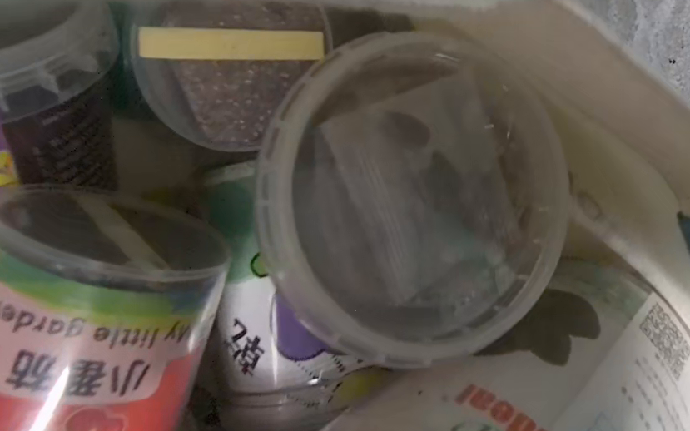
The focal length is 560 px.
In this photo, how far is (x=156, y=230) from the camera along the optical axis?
0.607ft

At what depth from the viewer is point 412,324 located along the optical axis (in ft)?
0.43

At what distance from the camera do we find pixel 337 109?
133mm

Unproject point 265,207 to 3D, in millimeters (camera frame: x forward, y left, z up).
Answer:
(129, 15, 2)

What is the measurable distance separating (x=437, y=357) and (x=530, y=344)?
2.5 centimetres

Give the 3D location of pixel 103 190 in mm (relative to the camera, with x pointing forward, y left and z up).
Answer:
(207, 70, 9)

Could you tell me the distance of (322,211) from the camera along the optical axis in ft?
0.42

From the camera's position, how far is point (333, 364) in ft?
0.65

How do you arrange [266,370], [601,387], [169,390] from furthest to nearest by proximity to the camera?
[266,370] → [169,390] → [601,387]

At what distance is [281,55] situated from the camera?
180mm

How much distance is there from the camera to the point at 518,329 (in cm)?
14.0

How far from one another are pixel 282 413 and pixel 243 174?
73mm

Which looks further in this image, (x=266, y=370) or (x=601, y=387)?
(x=266, y=370)

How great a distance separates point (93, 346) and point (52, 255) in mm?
22

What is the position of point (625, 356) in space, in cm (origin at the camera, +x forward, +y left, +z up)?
(13.5, -7.1, -3.5)

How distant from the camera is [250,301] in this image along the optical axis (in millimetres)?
200

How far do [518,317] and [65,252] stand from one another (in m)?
0.11

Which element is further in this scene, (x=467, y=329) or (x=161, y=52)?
(x=161, y=52)

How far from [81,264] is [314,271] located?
6.0 centimetres

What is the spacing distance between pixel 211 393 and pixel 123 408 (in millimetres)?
49

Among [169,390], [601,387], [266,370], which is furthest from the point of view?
[266,370]

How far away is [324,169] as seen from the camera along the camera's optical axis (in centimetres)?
13.0

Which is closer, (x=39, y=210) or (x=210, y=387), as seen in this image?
(x=39, y=210)
